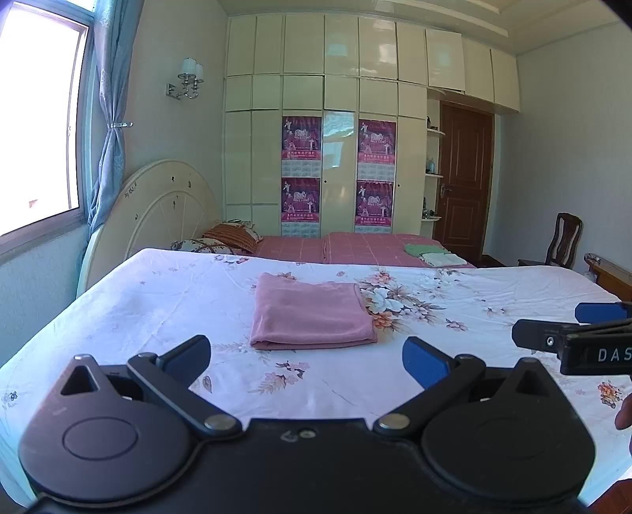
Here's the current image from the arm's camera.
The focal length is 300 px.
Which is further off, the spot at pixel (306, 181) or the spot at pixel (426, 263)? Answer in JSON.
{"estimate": "spot at pixel (306, 181)"}
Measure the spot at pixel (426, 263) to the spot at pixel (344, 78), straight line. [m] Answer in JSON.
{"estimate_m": 1.95}
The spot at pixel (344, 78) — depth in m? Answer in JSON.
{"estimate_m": 2.39}
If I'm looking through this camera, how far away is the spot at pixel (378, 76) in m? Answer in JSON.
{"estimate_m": 2.37}
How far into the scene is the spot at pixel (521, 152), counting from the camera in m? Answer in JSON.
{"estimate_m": 2.55}
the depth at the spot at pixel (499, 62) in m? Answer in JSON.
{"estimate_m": 2.20}
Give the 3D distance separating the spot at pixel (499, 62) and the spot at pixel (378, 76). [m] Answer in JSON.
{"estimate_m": 1.58}
